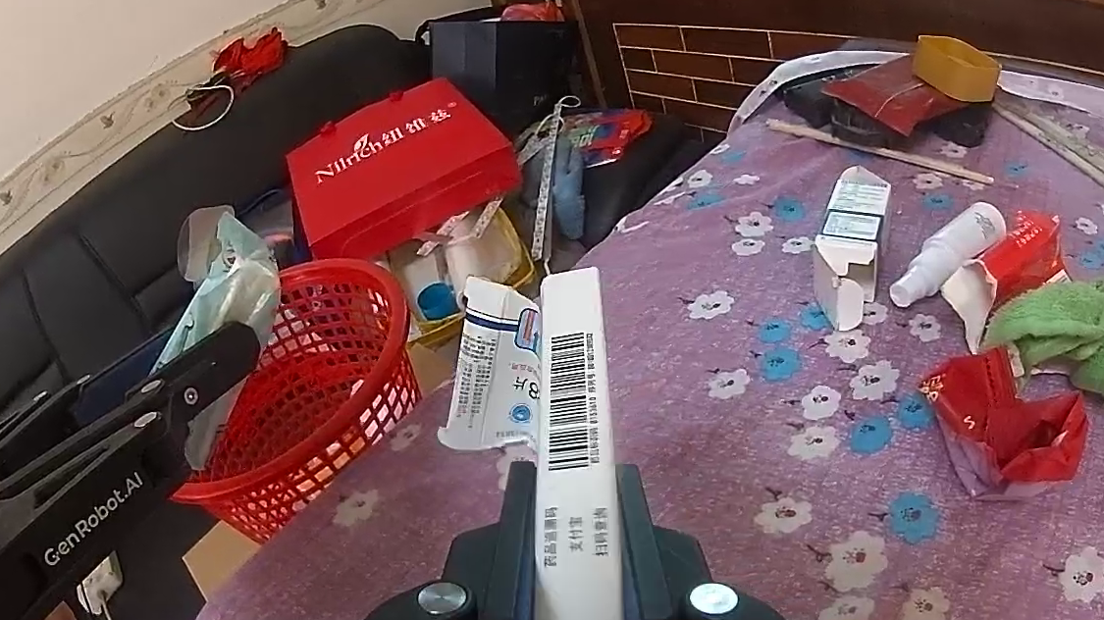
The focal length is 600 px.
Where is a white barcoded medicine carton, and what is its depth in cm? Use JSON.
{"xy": [577, 482], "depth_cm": 10.5}
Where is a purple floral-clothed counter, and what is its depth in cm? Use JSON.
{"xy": [969, 576], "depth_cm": 17.1}
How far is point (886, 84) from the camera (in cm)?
39.1
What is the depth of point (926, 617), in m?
0.166
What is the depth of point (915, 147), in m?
0.407
